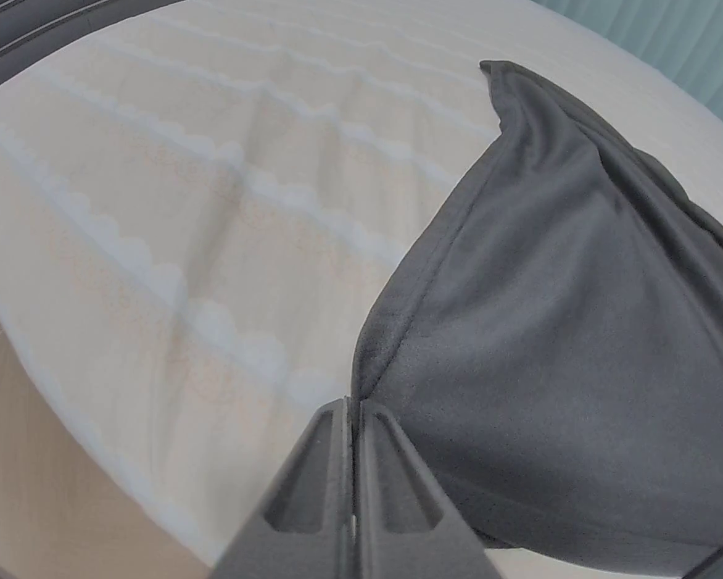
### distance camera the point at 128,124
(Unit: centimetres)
The depth is 17.2 centimetres.

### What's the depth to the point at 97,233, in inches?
I'd estimate 5.3 inches.

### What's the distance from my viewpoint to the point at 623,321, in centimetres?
The point at 623,321 sits about 13.8 centimetres away.

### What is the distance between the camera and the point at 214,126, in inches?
About 7.1 inches.

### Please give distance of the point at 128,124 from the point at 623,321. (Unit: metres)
It comes to 0.326 metres.

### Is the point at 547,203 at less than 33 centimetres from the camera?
yes

